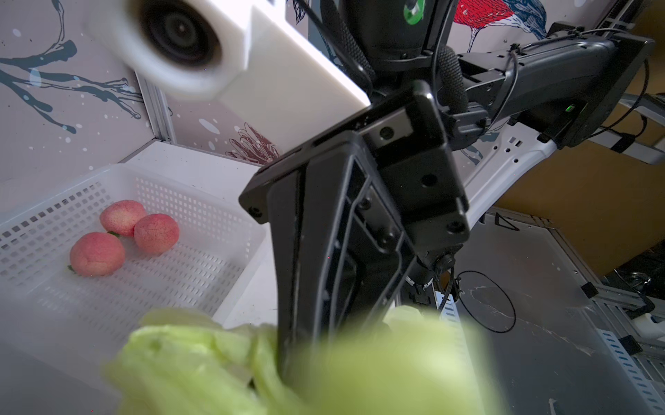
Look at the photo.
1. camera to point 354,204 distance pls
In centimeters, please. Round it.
8 centimeters
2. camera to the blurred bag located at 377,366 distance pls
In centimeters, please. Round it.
6 centimeters
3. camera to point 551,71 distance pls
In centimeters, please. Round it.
21 centimeters
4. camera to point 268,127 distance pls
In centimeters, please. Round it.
11 centimeters
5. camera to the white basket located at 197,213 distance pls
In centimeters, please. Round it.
45 centimeters
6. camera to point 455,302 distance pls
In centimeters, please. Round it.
49 centimeters
